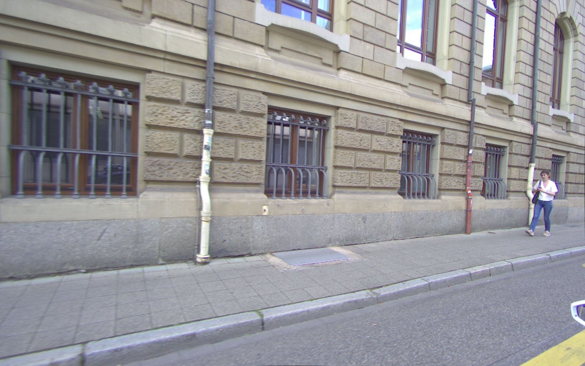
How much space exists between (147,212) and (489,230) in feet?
29.2

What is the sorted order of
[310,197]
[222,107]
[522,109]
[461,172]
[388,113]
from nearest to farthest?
[222,107]
[310,197]
[388,113]
[461,172]
[522,109]

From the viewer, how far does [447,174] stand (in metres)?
8.05

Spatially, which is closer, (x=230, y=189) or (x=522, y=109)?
(x=230, y=189)

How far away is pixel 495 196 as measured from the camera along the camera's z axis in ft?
30.2

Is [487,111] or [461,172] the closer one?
[461,172]

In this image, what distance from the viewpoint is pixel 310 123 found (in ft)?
21.9

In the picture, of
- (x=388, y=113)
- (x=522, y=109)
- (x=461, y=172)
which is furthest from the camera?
(x=522, y=109)

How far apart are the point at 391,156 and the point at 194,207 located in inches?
177

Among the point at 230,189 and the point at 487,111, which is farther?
the point at 487,111

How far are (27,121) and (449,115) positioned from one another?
8.58 m

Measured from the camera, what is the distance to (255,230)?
5231mm

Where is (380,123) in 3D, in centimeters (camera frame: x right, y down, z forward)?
(191, -132, 665)

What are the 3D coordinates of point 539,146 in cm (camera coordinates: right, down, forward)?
(863, -132, 1060)

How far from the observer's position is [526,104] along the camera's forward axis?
988 cm

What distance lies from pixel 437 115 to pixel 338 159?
338 centimetres

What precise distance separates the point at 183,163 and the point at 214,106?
1.02 m

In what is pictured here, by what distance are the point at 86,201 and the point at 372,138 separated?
5276 mm

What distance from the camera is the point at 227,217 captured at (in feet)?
16.2

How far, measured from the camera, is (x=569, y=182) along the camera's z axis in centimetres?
1200

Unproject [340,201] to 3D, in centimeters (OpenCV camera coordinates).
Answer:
(93, 32, 611)

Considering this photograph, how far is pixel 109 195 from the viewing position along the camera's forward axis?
4.38m

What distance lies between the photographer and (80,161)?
4.24m
